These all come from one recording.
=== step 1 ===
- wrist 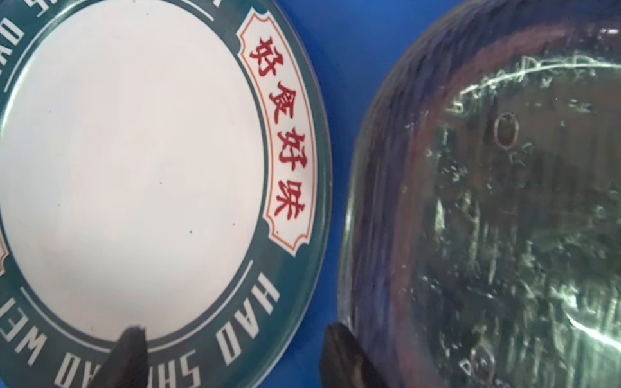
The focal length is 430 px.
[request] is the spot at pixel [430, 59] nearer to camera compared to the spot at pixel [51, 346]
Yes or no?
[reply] yes
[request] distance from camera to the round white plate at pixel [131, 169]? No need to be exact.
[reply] approximately 18 cm
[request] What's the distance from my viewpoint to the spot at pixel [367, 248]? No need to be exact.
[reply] approximately 14 cm
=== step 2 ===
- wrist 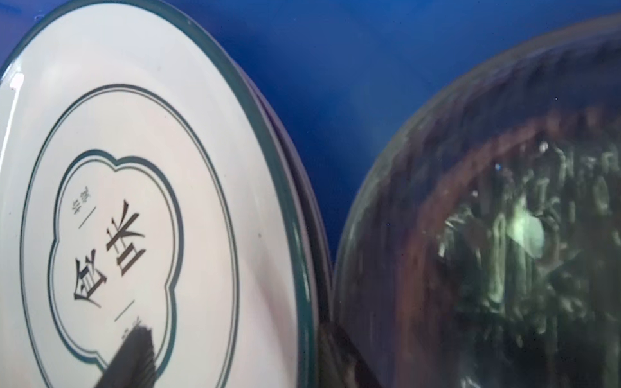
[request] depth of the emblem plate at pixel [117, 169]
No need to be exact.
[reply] approximately 15 cm
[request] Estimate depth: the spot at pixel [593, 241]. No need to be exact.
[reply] approximately 10 cm
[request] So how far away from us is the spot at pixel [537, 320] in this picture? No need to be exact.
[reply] approximately 11 cm
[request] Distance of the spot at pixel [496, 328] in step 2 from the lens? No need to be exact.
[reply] approximately 11 cm
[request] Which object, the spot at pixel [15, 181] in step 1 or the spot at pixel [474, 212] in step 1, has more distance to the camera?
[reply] the spot at pixel [15, 181] in step 1
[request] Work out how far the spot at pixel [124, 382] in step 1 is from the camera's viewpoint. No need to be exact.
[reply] approximately 9 cm
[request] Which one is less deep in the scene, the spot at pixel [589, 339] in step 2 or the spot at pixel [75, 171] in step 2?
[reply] the spot at pixel [589, 339] in step 2
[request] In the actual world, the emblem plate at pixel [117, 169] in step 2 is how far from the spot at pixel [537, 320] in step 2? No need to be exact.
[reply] approximately 13 cm
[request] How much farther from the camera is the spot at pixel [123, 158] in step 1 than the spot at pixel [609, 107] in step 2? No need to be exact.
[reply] 9 cm
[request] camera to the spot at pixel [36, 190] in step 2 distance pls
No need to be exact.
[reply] approximately 17 cm
